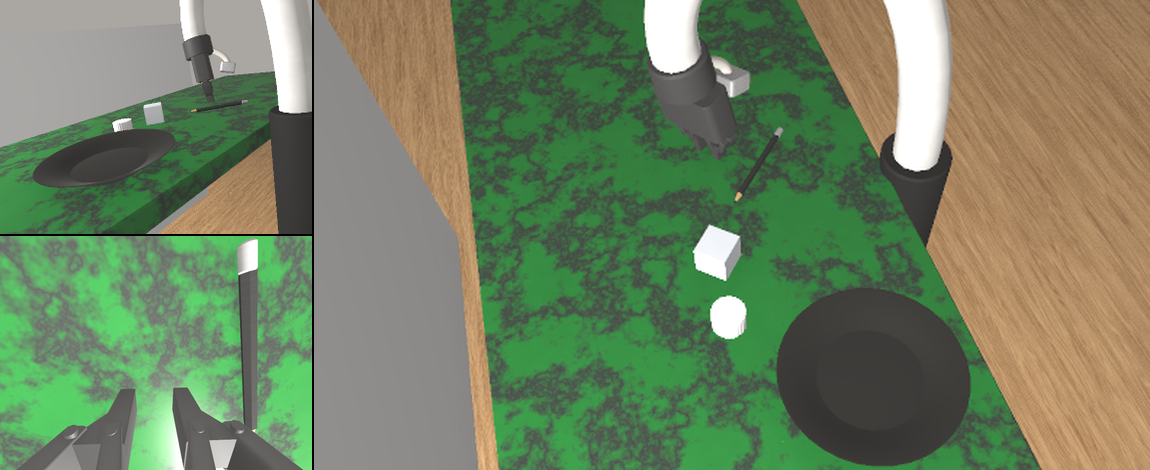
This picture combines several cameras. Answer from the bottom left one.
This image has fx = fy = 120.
Give the depth of the pencil near (248, 328) relative to the camera. (in inches) Answer in a sentence.
The camera is 3 in from the pencil near (248, 328).
Give me the range from the camera to pixel (310, 372). (in inches) Tell me briefly.
About 4 in.
What's the additional depth of pixel (309, 387) compared with pixel (219, 332)? (in inches) Answer in a sentence.
Pixel (309, 387) is farther by 1 in.
